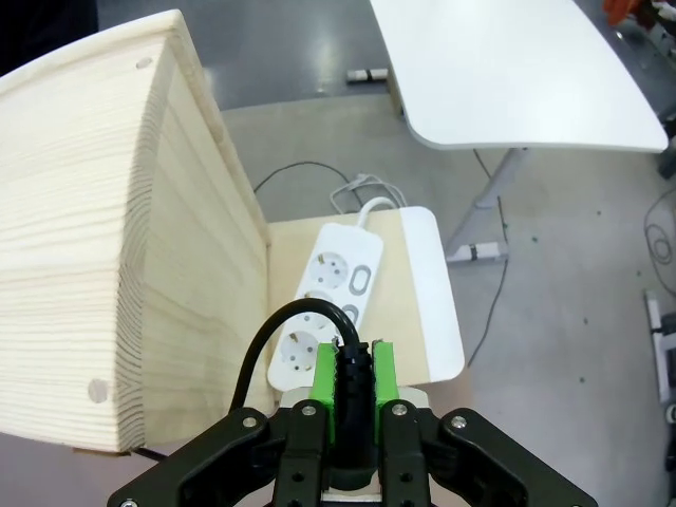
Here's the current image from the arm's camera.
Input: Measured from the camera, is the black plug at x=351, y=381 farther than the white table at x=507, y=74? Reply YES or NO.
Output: NO
